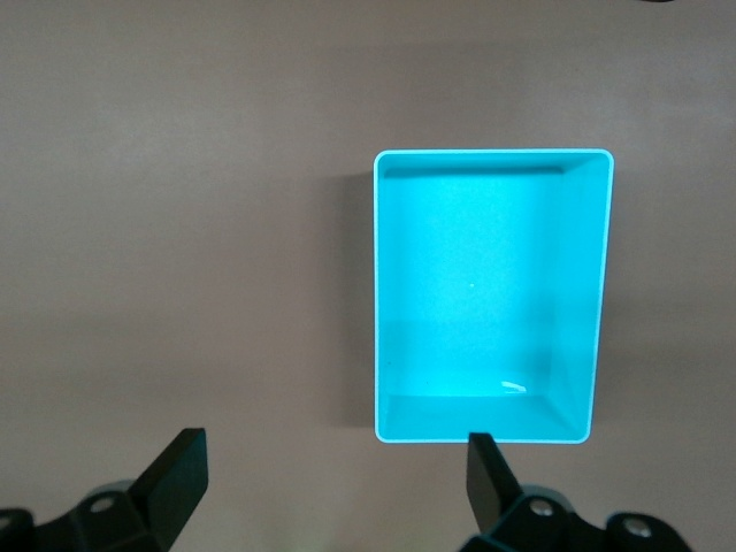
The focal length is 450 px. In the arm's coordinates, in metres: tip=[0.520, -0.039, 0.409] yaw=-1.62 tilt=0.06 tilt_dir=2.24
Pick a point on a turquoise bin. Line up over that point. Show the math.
Turquoise bin: pixel (491, 236)
Going straight down, the gripper lands at: (372, 276)
Error right in the image: about 0.147 m
Error up in the image: about 0.049 m
Image right, in the arm's axes = (cos(yaw), sin(yaw)) = (cos(-1.62), sin(-1.62)) = (-0.049, -0.999)
Image up, in the arm's axes = (-sin(yaw), cos(yaw)) = (0.999, -0.049)
Move = error right * image right + error up * image up = 0.147 * (-0.049, -0.999) + 0.049 * (0.999, -0.049) = (0.042, -0.149) m
New position = tip + move = (0.520, -0.039) + (0.042, -0.149) = (0.562, -0.188) m
Distance to move = sqrt(0.042^2 + (-0.149)^2) = 0.155 m
Lined up to begin with (within 0.02 m)? 0.155 >= 0.02, so no
